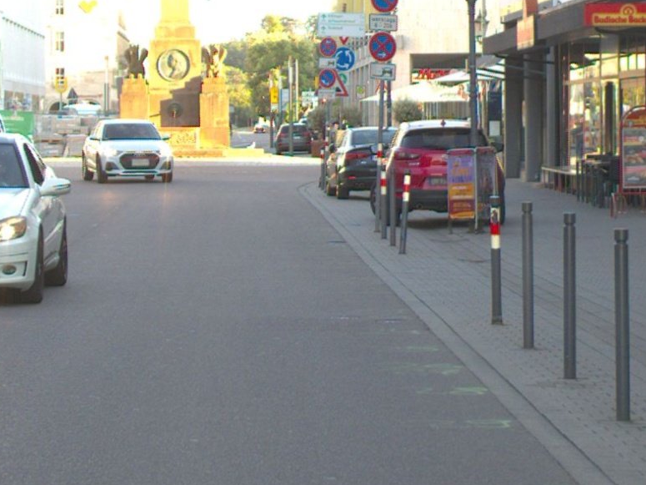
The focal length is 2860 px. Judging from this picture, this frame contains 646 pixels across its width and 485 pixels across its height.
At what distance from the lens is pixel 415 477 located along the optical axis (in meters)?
12.1

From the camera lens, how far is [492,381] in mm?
16434

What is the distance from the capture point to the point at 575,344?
63.4ft

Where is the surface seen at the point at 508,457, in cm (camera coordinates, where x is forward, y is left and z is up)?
(1294, -84, -96)

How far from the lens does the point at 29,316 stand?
68.8ft

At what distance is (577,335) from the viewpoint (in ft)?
66.0

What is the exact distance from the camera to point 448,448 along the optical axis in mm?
13219

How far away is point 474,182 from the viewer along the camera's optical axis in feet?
134

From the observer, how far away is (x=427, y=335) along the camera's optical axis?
19.9 metres

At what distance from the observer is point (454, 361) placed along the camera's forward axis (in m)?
18.0
